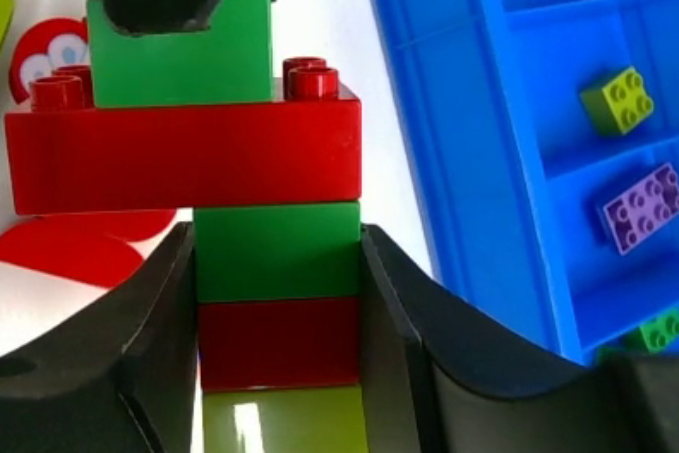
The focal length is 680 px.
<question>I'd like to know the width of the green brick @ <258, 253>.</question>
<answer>1.8 centimetres</answer>
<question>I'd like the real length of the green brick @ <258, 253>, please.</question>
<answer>3.1 centimetres</answer>
